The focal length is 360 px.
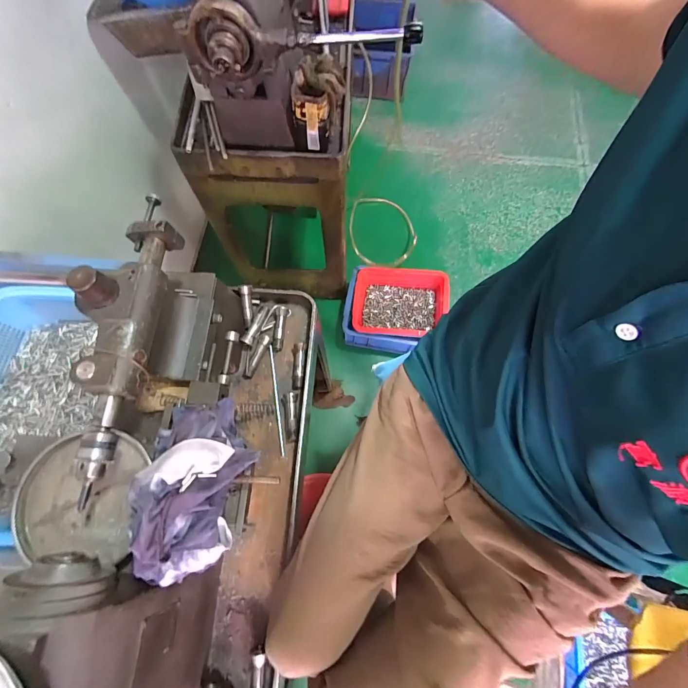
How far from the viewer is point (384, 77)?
1.657 m

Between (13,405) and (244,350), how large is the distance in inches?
13.72

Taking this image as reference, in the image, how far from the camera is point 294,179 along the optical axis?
0.819 m

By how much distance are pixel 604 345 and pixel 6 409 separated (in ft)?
2.466

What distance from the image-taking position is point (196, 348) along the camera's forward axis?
47.8 cm

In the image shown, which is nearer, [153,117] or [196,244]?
[153,117]

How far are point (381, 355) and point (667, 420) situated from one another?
115.2 centimetres

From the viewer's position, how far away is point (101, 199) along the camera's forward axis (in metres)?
1.012

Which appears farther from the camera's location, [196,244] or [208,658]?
[196,244]

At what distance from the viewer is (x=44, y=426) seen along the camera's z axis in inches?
20.91

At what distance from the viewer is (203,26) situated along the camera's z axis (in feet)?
1.822

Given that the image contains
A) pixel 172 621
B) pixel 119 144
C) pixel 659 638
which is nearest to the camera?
pixel 172 621

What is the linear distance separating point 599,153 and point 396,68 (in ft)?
3.425

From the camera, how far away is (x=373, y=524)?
0.408 m

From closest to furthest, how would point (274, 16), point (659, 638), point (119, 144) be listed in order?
point (659, 638) < point (274, 16) < point (119, 144)

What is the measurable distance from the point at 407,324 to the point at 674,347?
1.080 metres

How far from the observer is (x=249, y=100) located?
677 millimetres

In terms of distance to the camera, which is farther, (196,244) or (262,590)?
(196,244)

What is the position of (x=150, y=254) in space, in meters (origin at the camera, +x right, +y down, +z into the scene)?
(-0.232, -0.108, 0.426)

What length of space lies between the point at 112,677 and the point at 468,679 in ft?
1.097

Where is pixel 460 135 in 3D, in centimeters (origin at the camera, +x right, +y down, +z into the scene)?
(56.4, -101.2, 171.9)

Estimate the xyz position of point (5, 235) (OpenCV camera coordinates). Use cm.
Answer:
(-75.5, -24.3, 79.2)

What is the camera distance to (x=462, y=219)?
155.0 cm
